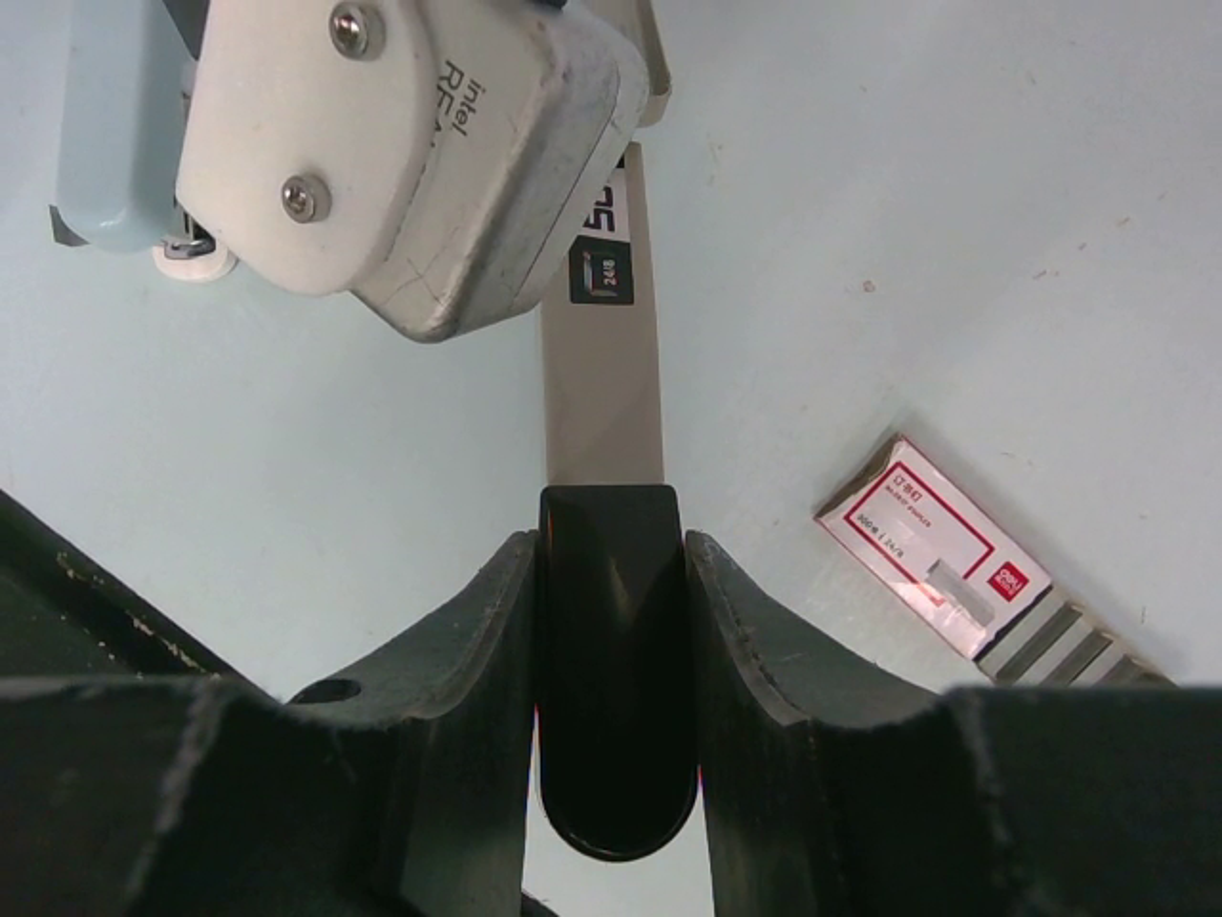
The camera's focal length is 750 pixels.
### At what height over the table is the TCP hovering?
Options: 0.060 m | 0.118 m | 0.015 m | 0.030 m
0.118 m

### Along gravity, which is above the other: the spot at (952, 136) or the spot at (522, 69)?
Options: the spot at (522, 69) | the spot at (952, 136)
the spot at (522, 69)

